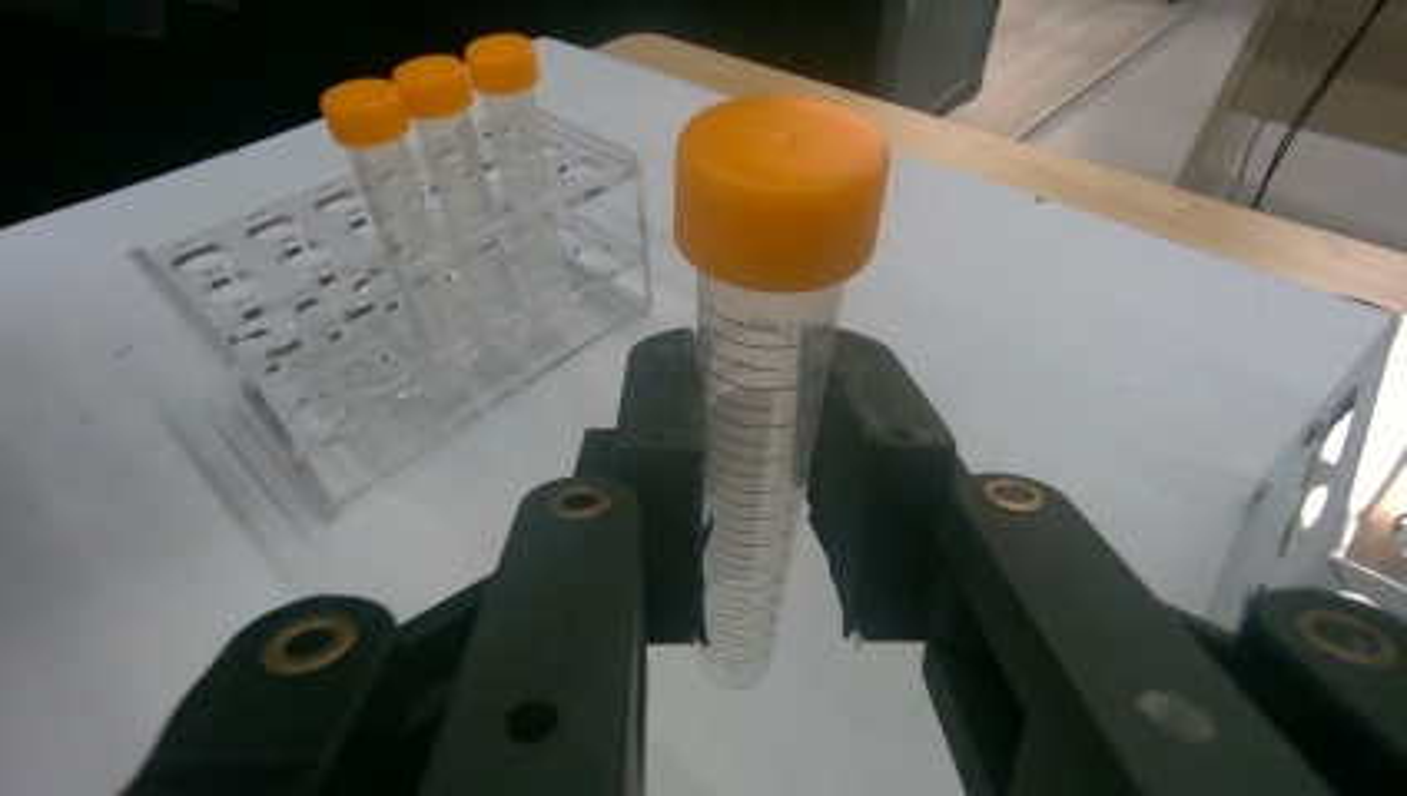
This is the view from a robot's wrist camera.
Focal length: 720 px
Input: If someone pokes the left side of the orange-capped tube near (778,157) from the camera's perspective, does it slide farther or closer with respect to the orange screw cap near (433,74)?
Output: farther
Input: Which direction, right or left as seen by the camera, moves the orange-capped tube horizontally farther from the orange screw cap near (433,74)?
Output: right
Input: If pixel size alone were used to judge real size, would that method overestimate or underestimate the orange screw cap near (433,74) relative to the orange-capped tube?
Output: underestimate
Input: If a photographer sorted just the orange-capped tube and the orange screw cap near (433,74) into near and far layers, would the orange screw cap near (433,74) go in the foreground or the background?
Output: the background
